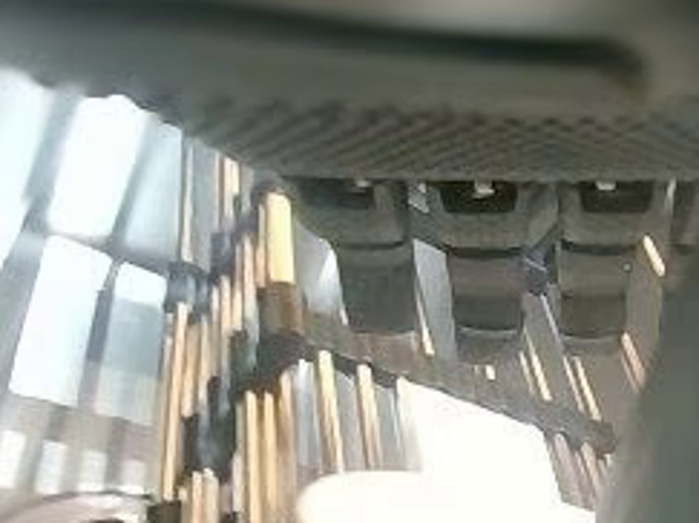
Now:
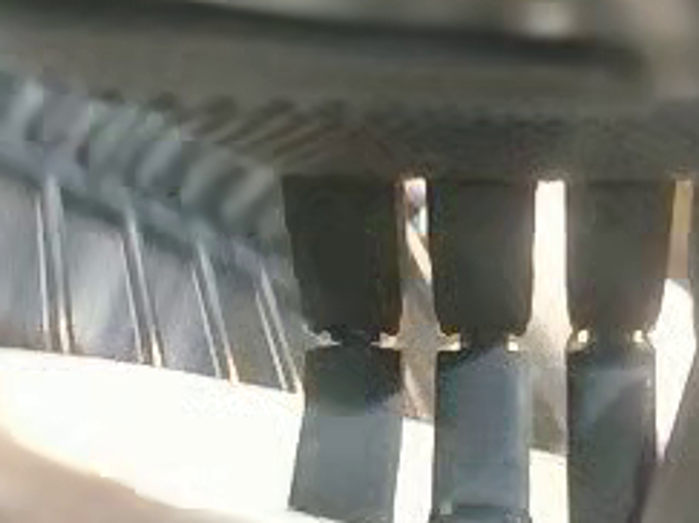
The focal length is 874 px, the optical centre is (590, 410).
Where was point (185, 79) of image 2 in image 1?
on the gripper
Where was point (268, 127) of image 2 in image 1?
on the gripper
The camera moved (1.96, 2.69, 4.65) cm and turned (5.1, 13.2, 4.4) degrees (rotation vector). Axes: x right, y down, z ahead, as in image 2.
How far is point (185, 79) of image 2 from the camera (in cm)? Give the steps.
Same point in image 1: it moves with the camera, so can't triangulate
Depth ~ 6.1 cm
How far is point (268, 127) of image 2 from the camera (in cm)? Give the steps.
Same point in image 1: it moves with the camera, so can't triangulate
Depth ~ 7.3 cm
